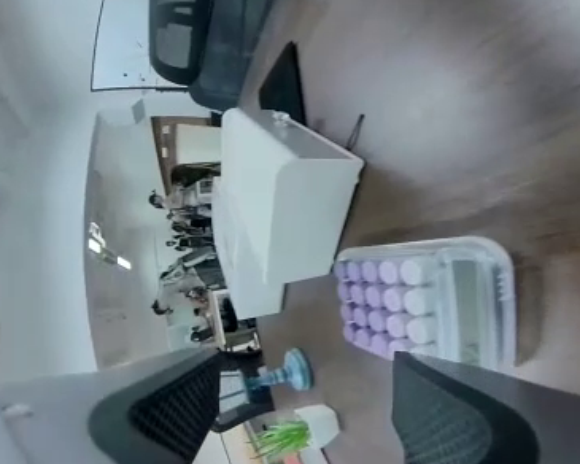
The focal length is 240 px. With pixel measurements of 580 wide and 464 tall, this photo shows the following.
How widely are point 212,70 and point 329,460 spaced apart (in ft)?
3.191

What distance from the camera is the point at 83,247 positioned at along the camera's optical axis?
7.257 feet

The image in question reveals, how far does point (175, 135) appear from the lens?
0.430 meters

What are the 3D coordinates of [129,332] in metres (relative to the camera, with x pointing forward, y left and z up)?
(5.731, 4.477, -2.745)

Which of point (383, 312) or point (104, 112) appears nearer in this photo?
point (383, 312)

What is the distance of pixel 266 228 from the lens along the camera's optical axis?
0.216 metres

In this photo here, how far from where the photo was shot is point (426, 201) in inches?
5.94

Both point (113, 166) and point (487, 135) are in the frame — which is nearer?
point (487, 135)

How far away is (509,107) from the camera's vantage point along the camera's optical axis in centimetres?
9.0

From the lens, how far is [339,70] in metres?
0.219

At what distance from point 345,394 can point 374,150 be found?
11.37 inches

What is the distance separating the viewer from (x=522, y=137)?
0.288 ft

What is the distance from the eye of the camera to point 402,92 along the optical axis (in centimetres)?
15.5

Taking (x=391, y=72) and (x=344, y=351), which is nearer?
(x=391, y=72)

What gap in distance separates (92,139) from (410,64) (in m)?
3.703

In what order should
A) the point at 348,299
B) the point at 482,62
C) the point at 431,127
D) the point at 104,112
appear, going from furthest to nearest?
the point at 104,112 > the point at 348,299 > the point at 431,127 > the point at 482,62

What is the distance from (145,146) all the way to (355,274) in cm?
464.5

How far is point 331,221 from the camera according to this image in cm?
22.9

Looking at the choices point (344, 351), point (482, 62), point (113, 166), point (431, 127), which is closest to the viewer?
point (482, 62)

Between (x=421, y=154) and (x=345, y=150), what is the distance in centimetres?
8.7

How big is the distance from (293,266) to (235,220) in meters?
0.135

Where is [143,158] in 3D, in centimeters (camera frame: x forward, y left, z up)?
(401.1, 269.8, 136.1)

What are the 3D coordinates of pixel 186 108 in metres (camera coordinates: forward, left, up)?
(3.214, 1.534, 1.809)
